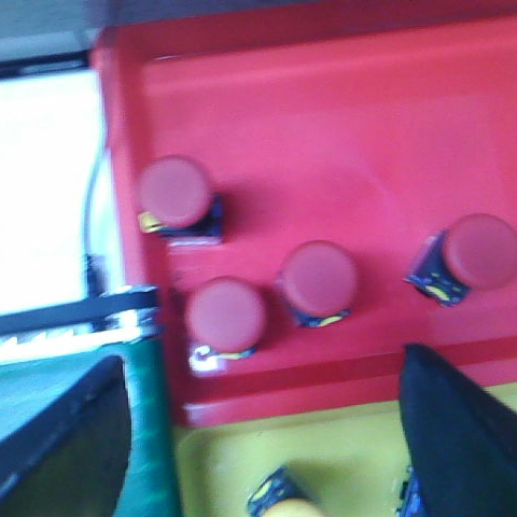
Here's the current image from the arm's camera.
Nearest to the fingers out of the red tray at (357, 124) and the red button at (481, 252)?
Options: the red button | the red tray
the red button
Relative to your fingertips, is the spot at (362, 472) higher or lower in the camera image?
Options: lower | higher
lower
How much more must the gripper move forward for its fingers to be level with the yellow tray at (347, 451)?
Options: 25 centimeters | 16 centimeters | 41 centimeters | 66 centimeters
16 centimeters
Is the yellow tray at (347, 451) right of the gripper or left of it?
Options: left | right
right
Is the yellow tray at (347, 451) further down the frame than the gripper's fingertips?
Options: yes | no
yes
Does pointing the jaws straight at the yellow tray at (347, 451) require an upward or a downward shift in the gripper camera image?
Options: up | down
down
